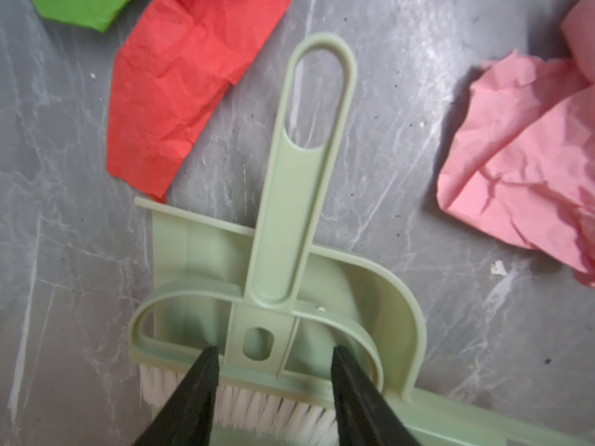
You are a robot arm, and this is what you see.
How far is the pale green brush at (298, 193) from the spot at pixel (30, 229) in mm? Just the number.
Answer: 130
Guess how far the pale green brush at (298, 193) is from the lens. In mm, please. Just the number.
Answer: 72
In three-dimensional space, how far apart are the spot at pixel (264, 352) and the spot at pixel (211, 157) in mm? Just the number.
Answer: 78
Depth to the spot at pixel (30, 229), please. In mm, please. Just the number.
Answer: 106
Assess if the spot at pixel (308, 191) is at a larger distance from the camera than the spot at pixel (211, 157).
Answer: no
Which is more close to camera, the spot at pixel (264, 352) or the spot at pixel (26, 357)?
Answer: spot at pixel (264, 352)
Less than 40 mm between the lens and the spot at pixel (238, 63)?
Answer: no
